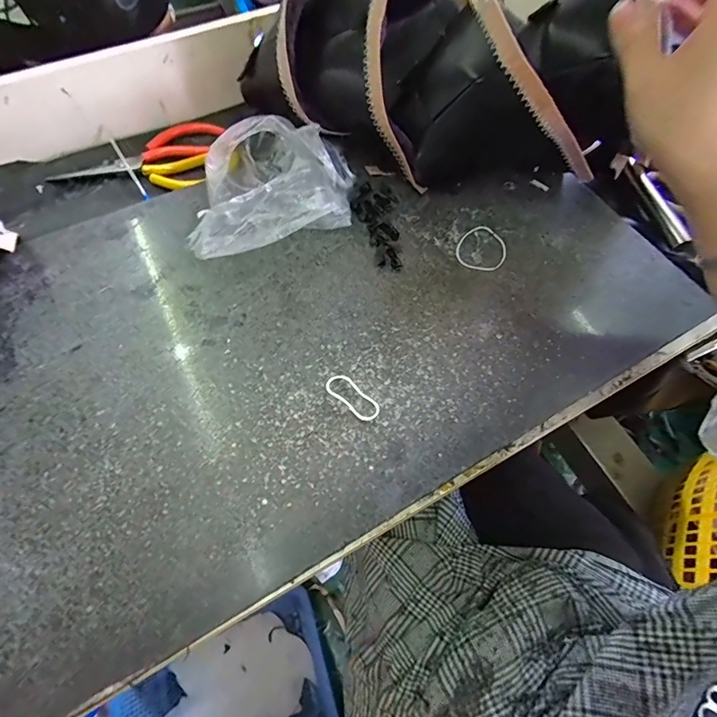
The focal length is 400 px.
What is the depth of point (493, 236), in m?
0.409
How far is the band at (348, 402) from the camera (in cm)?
33.9
